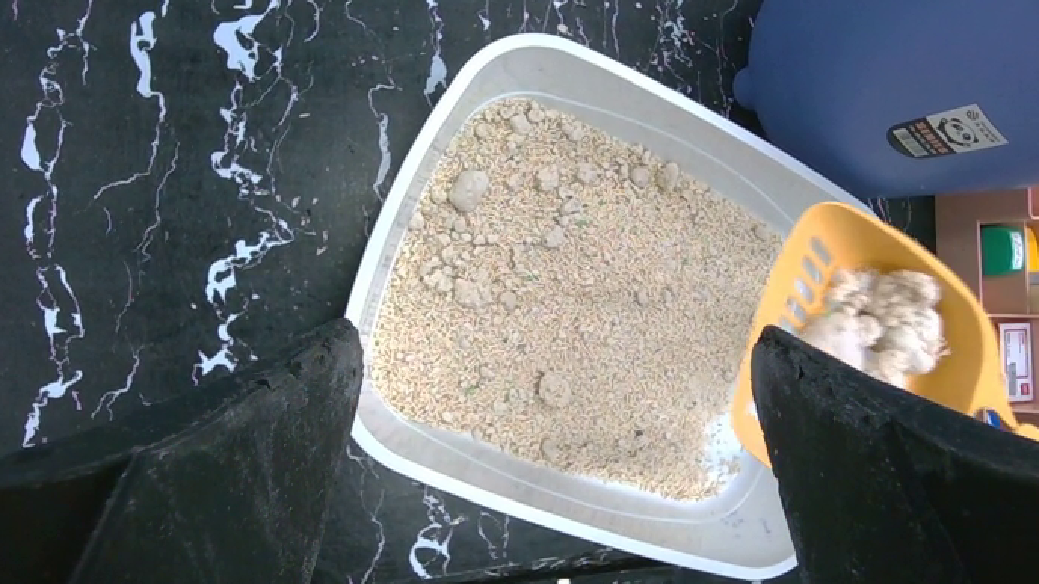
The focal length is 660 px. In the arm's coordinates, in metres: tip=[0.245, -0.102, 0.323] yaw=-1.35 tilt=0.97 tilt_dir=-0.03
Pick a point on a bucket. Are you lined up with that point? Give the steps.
Bucket: at (983, 43)
Going straight down, the gripper lands at: (409, 306)
Offset right in the picture ≈ 0.244 m
Offset up in the picture ≈ 0.130 m
Picture right, in the arm's axes = (cos(yaw), sin(yaw)) = (cos(-1.35), sin(-1.35)) = (0.219, -0.976)
Picture up, in the arm's axes = (-sin(yaw), cos(yaw)) = (0.976, 0.219)
Move = offset right × picture right + offset up × picture up = 0.244 × (0.219, -0.976) + 0.130 × (0.976, 0.219) = (0.180, -0.210) m
Target = tip + move = (0.245, -0.102) + (0.180, -0.210) = (0.425, -0.312) m
Length of the move = √(0.180² + (-0.210)²) = 0.277 m
Lined up (within 0.02 m)? 0.277 ≥ 0.02, so no
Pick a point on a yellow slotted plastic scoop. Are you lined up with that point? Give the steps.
Yellow slotted plastic scoop: at (841, 239)
Going straight down, the gripper lands at: (409, 306)
Offset right in the picture ≈ 0.133 m
Offset up in the picture ≈ 0.030 m
Picture right, in the arm's axes = (cos(yaw), sin(yaw)) = (cos(-1.35), sin(-1.35)) = (0.219, -0.976)
Picture up, in the arm's axes = (-sin(yaw), cos(yaw)) = (0.976, 0.219)
Move = offset right × picture right + offset up × picture up = 0.133 × (0.219, -0.976) + 0.030 × (0.976, 0.219) = (0.058, -0.123) m
Target = tip + move = (0.245, -0.102) + (0.058, -0.123) = (0.303, -0.225) m
Length of the move = √(0.058² + (-0.123)²) = 0.136 m
Lined up (within 0.02 m)? 0.136 ≥ 0.02, so no
